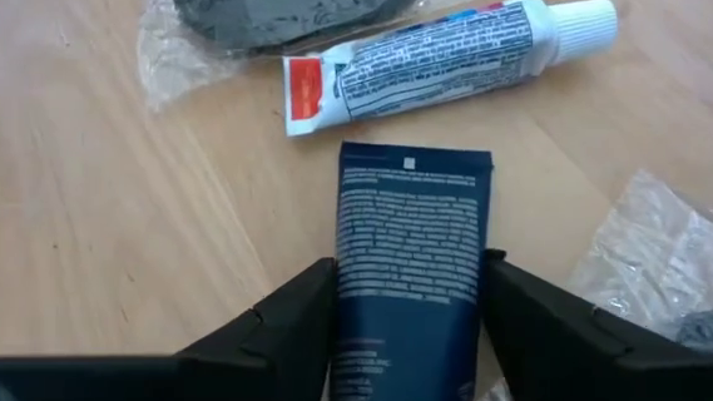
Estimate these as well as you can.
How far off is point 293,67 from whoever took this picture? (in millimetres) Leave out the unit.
113

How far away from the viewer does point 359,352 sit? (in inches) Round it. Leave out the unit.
3

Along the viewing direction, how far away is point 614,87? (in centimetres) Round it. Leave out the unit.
11

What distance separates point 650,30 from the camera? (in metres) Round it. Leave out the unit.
0.12

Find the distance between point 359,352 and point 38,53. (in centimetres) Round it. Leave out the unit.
15

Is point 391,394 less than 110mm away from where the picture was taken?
yep

